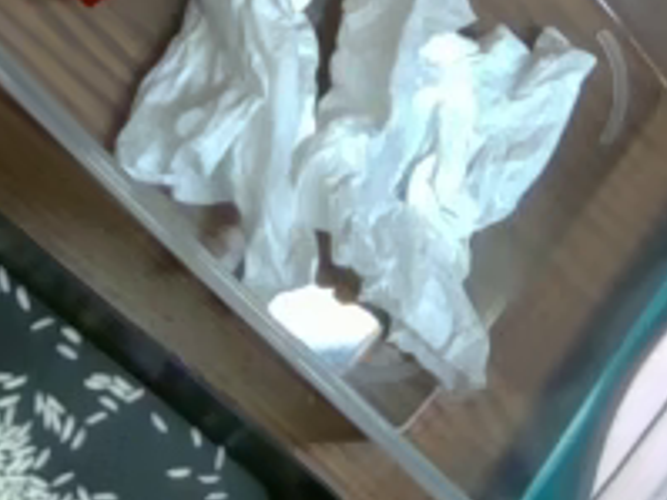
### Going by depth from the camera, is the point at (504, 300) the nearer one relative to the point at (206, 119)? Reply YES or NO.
NO

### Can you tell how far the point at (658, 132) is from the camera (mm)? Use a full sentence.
Relative to the camera, the point at (658, 132) sits at a depth of 377mm.

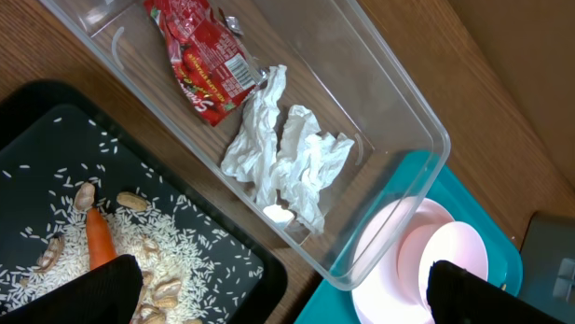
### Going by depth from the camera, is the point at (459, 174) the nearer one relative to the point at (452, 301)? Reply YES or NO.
NO

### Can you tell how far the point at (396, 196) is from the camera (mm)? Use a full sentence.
Relative to the camera, the point at (396, 196) sits at a depth of 372mm.

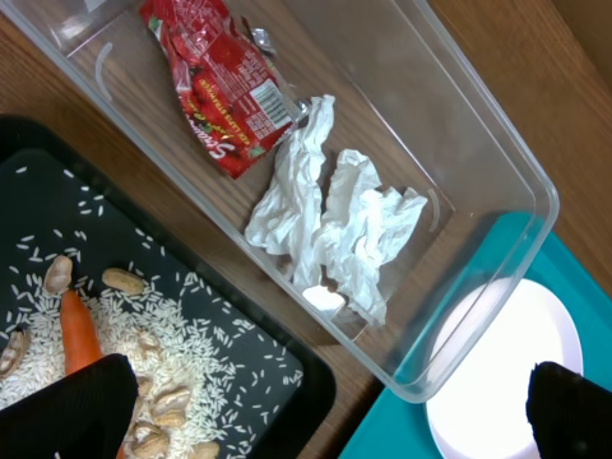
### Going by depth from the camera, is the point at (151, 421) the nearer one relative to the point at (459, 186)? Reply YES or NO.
YES

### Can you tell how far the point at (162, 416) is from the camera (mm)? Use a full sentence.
Relative to the camera, the point at (162, 416) sits at a depth of 280mm.

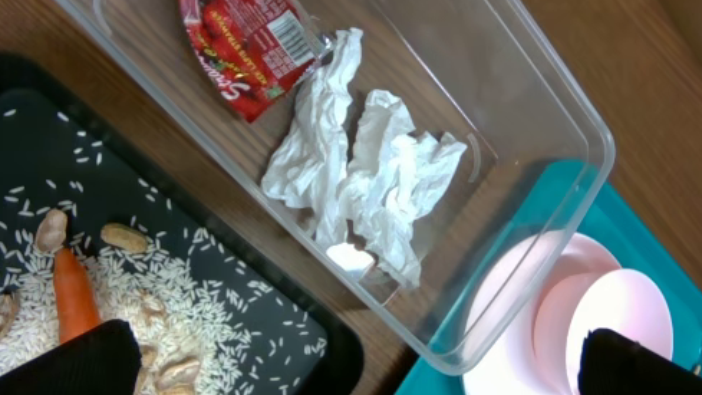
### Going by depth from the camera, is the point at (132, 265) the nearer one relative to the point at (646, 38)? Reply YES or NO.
YES

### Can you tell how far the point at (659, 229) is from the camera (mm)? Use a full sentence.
Relative to the camera, the point at (659, 229) sits at a depth of 453mm.

